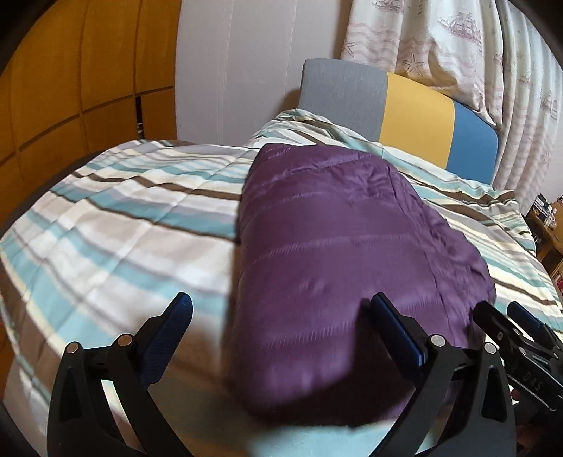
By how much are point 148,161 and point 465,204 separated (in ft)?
2.594

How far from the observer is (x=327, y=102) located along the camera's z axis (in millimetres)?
800

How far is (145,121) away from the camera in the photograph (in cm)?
102.3

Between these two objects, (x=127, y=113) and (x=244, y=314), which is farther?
(x=127, y=113)

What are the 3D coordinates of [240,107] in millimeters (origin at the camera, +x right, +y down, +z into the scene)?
(-259, -811, 1193)

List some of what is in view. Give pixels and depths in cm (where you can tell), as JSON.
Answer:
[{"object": "purple jacket", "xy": [345, 267], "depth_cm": 12.6}, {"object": "pale curtain", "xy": [440, 45]}]

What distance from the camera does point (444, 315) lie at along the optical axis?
0.102m

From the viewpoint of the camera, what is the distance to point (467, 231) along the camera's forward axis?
349mm

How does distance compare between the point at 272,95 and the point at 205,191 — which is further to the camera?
the point at 272,95

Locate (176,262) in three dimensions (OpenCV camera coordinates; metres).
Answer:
(-0.115, 0.029, 0.217)

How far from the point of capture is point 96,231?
9.35 inches

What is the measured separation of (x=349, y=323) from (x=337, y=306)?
0.012 metres

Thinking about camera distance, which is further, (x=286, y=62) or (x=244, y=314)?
(x=286, y=62)

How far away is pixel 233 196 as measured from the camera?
1.042ft

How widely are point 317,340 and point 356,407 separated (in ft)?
0.143

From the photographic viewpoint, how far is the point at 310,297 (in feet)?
0.381

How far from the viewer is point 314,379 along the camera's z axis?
0.087 meters

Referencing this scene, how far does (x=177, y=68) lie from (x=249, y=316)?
66.64 inches
